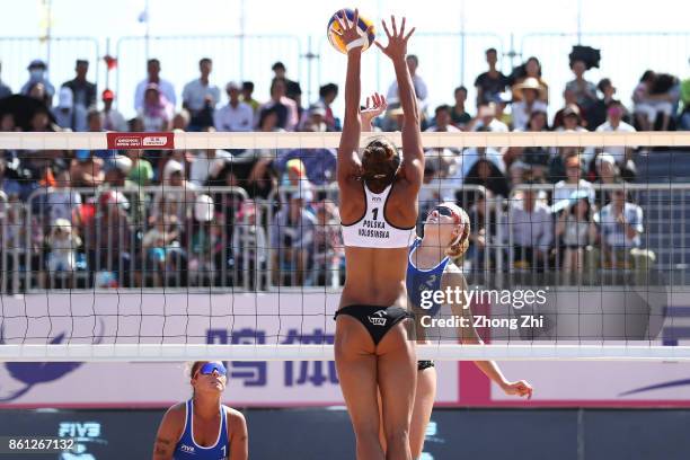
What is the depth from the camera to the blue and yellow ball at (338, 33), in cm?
1287.5
